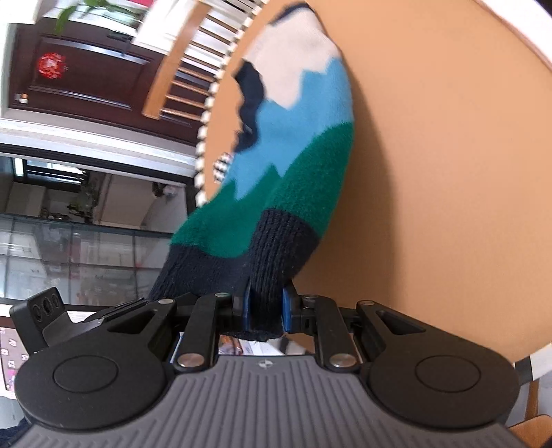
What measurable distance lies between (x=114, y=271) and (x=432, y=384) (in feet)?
6.653

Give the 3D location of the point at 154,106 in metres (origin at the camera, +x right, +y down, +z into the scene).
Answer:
(-0.420, -0.451, 0.825)

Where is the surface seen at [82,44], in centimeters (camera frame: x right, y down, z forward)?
(-127.2, -126.6, 108.4)

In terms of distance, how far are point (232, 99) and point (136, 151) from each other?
1774 millimetres

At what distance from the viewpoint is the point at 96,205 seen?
9.614 ft

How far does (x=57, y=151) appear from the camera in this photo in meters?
1.465

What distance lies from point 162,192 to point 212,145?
7.230ft

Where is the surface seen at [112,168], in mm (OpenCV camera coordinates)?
(-1303, -495, 1865)

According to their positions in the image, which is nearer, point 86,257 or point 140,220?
point 86,257

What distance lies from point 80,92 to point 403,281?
2.277m

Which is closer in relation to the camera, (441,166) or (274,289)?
(274,289)

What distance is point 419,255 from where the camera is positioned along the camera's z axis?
22.8 cm

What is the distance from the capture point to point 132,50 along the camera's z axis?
1.321 meters

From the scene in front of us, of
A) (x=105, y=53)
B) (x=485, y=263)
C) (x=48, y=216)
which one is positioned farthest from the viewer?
(x=48, y=216)

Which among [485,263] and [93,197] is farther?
[93,197]

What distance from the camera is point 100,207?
2834 millimetres

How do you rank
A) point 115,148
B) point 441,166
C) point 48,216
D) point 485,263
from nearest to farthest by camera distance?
point 485,263 → point 441,166 → point 115,148 → point 48,216

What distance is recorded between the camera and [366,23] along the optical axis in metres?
0.277

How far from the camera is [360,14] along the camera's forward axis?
0.287 metres

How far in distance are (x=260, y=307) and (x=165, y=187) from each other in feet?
8.904

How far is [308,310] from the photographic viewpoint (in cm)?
9.5

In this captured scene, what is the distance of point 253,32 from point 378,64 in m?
0.425

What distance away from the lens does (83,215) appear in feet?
10.216
